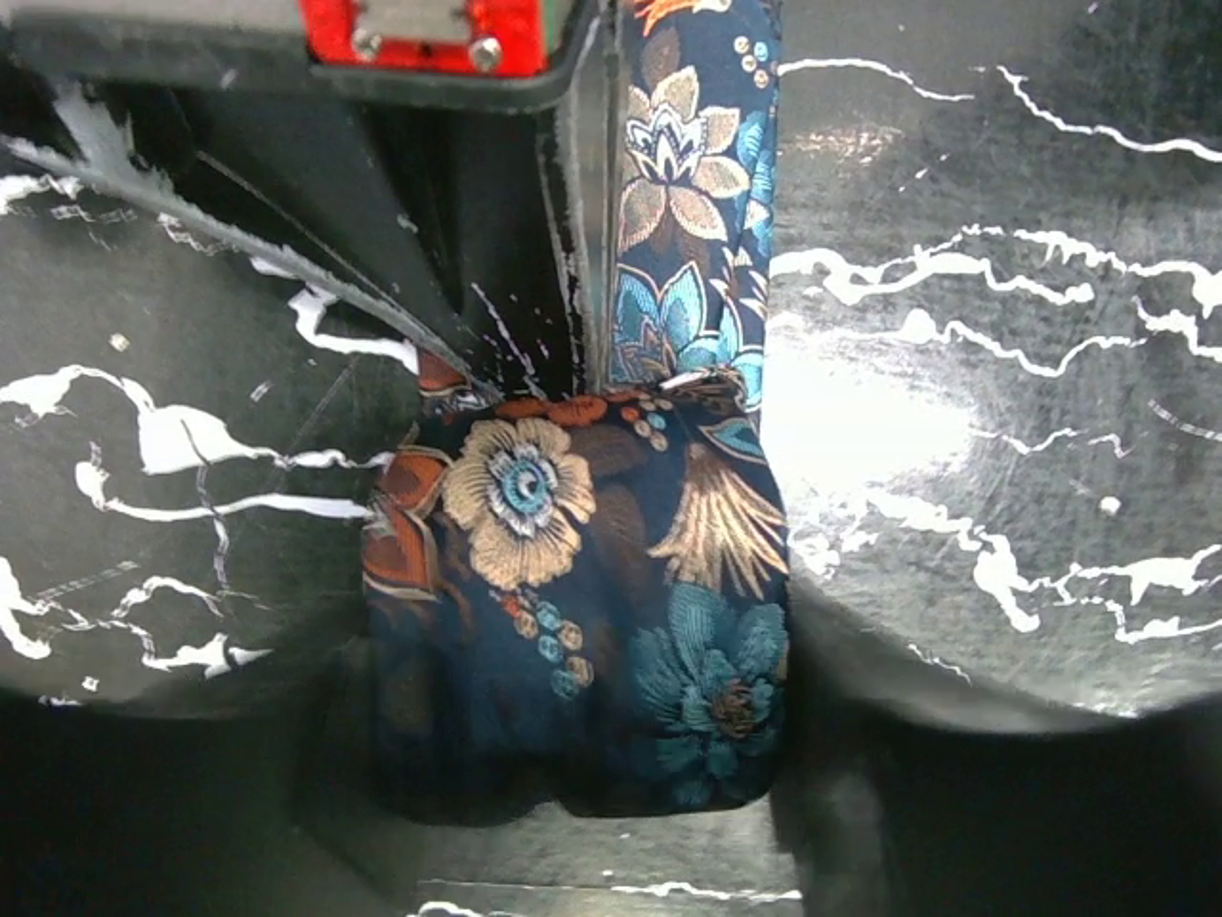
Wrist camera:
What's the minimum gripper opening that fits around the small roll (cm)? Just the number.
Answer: 5.3
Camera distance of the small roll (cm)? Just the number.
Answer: 9.3
